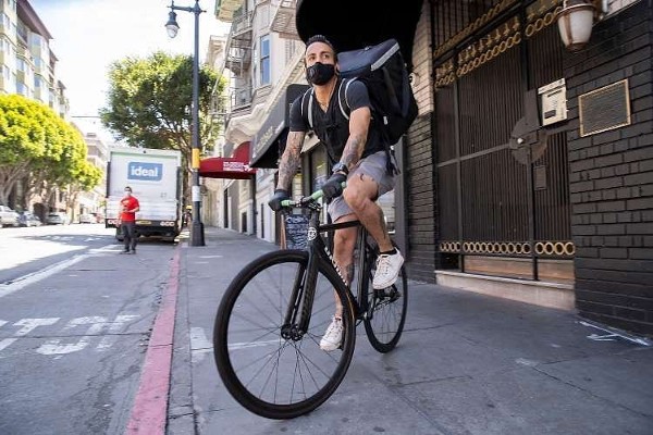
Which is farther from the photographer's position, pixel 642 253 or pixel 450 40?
pixel 450 40

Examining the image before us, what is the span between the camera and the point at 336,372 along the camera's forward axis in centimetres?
240

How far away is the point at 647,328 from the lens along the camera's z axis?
3.45 m

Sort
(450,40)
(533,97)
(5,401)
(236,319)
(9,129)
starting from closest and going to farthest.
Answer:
(236,319) < (5,401) < (533,97) < (450,40) < (9,129)

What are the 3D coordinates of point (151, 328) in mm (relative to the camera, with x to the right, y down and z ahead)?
(-1696, 1083, 4461)

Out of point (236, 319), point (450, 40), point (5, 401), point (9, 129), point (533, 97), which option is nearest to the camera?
point (236, 319)

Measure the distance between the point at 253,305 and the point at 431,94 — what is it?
5410 millimetres

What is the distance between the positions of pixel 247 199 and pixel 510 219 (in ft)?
70.5

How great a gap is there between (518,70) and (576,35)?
147 centimetres

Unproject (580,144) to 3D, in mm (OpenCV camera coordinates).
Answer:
(2258, -653, 4082)

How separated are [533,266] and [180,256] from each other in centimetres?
945

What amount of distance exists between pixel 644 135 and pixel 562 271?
1881 mm

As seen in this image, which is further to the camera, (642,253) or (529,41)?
(529,41)

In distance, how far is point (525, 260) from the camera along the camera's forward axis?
17.3ft

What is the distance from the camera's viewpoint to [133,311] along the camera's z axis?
17.3 feet

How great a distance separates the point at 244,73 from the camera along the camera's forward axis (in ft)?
80.6

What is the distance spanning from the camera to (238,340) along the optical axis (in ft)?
7.74

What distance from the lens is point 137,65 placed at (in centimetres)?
2720

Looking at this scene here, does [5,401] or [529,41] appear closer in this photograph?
[5,401]

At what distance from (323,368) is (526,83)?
4012 millimetres

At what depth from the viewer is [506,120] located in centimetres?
546

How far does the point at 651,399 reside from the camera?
2.40 m

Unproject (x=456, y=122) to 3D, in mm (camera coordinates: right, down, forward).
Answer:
(1789, -1310, 6320)
